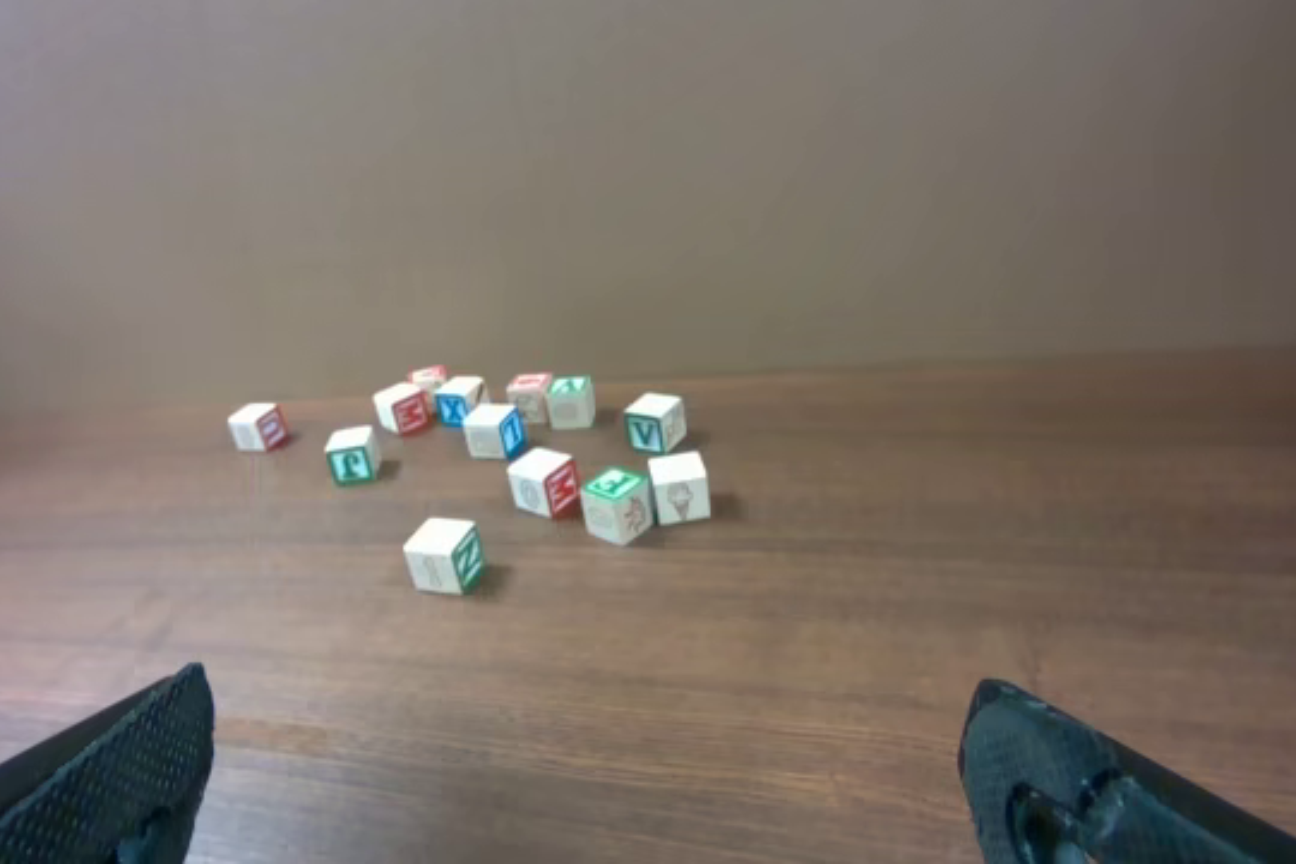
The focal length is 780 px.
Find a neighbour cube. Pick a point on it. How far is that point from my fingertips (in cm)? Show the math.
Where the fingertips would meet: pixel (586, 715), depth ≈ 9.5 cm
Neighbour cube: pixel (656, 416), depth ≈ 51.6 cm
Forward = object depth - fingertip depth = 51.6 - 9.5 = 42.1 cm
Right of the fingertips ≈ 4.6 cm
Down from the fingertips ≈ -4.4 cm
Total distance = √(forward² + right² + down²) = √(42.1² + 4.6² + (-4.4)²) = 42.6 cm
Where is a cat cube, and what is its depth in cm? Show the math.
Position in the image: (613, 495)
Edges: (616, 469), (616, 543)
Apparent size = 543 - 469 = 74 px
True size ≈ 4.2 cm
Depth = focal length × true size / apparent size = 780 × 4.2 / 74 = 44.3 cm
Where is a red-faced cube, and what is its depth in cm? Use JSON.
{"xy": [399, 399], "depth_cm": 61.7}
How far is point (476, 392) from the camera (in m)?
0.62
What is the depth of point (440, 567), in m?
0.42
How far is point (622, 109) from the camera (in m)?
0.55
